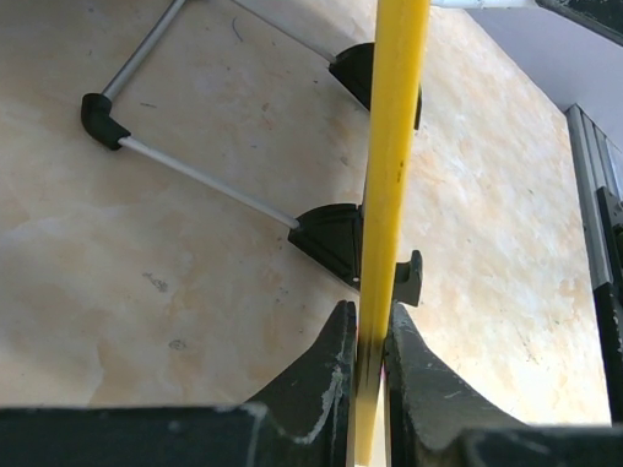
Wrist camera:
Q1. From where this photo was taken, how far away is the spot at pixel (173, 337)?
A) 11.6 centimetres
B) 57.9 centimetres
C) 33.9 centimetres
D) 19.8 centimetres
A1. D

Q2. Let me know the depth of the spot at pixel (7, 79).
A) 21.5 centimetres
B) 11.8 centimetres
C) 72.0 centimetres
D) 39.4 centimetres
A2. A

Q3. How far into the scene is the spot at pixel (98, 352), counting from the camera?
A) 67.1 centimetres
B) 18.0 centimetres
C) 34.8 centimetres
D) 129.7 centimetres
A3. B

